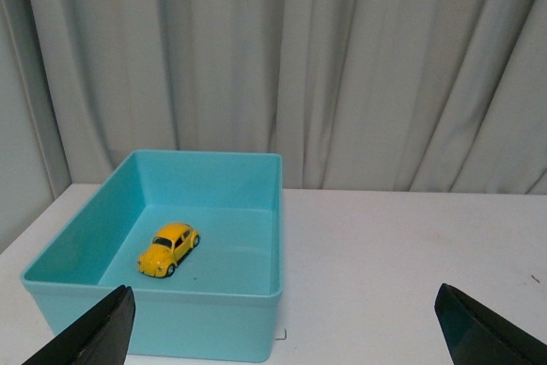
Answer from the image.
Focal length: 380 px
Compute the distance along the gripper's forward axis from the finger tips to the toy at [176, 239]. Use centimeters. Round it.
32
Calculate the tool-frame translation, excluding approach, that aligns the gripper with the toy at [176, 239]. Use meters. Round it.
0.10 to the left, then 0.20 down
